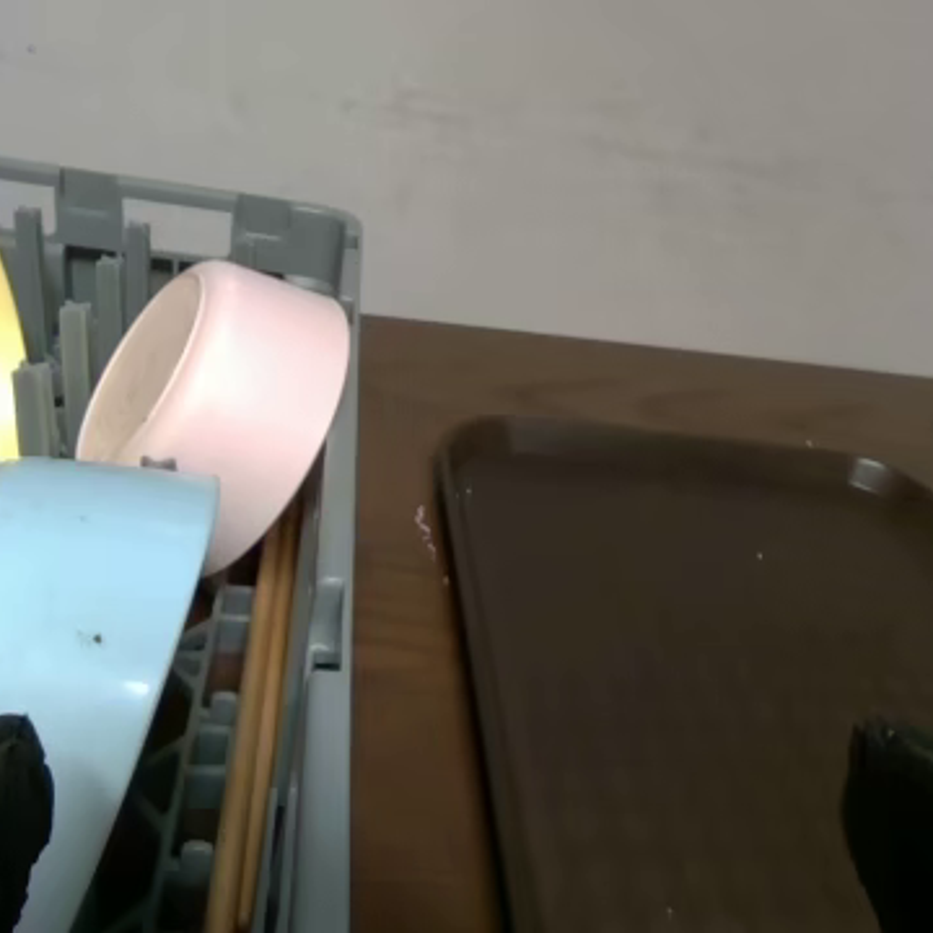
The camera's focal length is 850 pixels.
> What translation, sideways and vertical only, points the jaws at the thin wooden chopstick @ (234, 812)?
Left by 5.7 cm and down by 12.0 cm.
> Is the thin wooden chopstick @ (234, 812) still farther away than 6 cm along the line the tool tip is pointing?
Yes.
